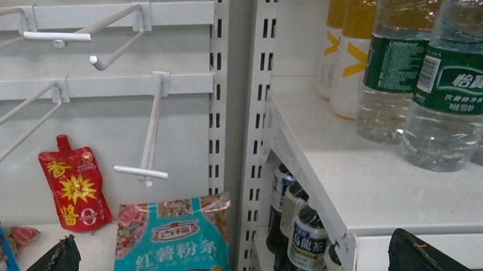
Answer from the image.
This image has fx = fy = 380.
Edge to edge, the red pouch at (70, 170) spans 8.5 centimetres.
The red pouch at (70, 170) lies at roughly 62.4 centimetres from the camera.
